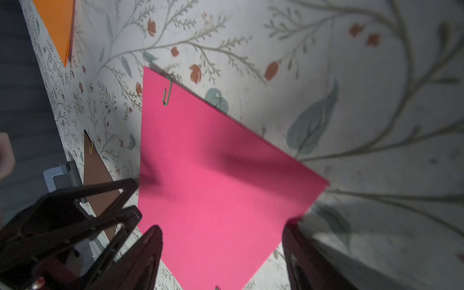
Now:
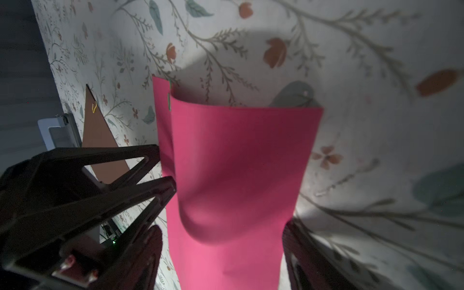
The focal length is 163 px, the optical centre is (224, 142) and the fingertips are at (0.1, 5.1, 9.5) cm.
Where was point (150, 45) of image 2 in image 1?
[125, 87]
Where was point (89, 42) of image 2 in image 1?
[84, 95]
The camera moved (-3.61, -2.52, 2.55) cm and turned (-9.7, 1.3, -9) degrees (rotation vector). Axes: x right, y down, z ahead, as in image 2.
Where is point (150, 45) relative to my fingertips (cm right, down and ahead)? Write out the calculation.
In image 1: (125, 87)
Lens distortion: small
Corrected for the turn = (125, 87) rotated by (9.7, -1.3, 9) degrees = (124, 36)
Disparity in x = 124 - 150 = -26 px
Pixels from centre = 124 - 224 = -100 px
Depth = (focal length * move right - pixels from centre * move ahead) / disparity = (163 * (-3.61) - (-100) * 2.55) / (-26) = (-588.43 - (-255)) / (-26) = -333.43 / (-26) = 12.8 cm
Right of the camera ~ -5.8 cm
Down from the camera ~ -7.1 cm
From the fingertips = (right, down, depth) - fingertips = (-5.8, -7.1, 12.8) - (0.1, 5.1, 9.5) = (-5.9, -12.2, 3.3) cm
Between the fingers? no
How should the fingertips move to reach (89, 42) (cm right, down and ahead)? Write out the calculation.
In image 1: (84, 95)
Lens distortion: small
Corrected for the turn = (84, 95) rotated by (9.7, -1.3, 9) degrees = (78, 37)
Disparity in x = 78 - 89 = -11 px
Pixels from centre = 78 - 224 = -146 px
Depth = (focal length * move right - pixels from centre * move ahead) / disparity = (163 * (-3.61) - (-146) * 2.55) / (-11) = (-588.43 - (-372.3)) / (-11) = -216.13 / (-11) = 19.6 cm
Right of the camera ~ -16.3 cm
Down from the camera ~ -11.2 cm
From the fingertips = (right, down, depth) - fingertips = (-16.3, -11.2, 19.6) - (0.1, 5.1, 9.5) = (-16.4, -16.3, 10.1) cm
Between the fingers? no
